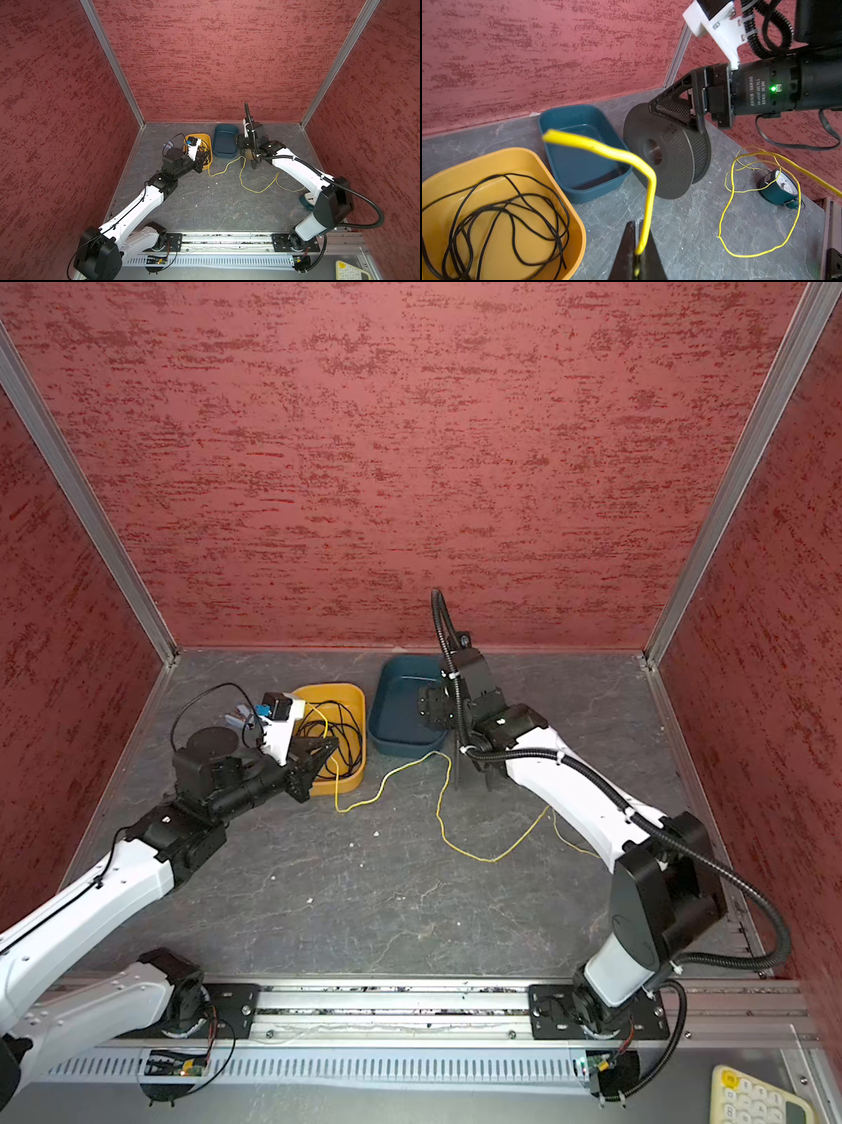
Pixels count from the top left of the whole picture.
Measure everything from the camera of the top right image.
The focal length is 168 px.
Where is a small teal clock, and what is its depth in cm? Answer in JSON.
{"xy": [780, 190], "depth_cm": 45.1}
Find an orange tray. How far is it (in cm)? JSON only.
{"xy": [578, 234], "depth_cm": 26.1}
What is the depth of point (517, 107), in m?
0.48
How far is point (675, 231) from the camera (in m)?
0.36
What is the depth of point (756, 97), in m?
0.18
